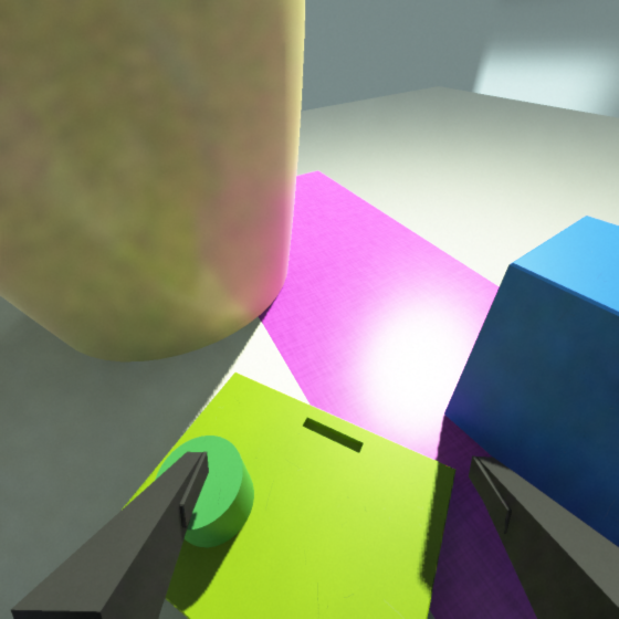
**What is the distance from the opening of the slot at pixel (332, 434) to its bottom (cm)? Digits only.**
0.5

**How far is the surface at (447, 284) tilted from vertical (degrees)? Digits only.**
90

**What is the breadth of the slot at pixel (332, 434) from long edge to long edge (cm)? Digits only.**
0.6

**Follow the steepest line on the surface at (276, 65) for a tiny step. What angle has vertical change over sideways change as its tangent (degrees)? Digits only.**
83

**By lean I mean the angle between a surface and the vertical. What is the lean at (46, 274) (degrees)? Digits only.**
9

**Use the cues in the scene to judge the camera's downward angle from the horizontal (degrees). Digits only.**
43

